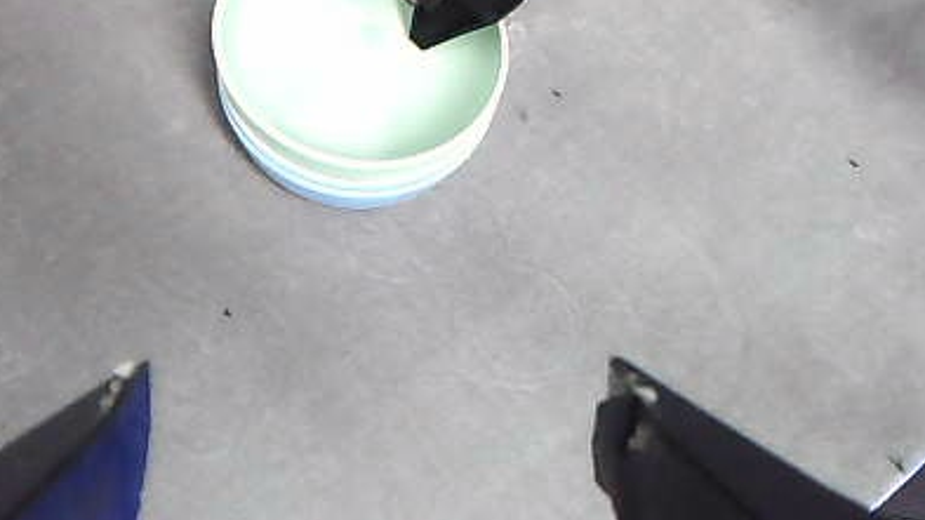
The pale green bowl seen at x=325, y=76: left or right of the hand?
left

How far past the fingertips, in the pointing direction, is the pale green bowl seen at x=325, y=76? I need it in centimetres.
41.3

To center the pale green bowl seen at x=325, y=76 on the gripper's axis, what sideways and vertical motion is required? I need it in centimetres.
left 2.6, down 6.7

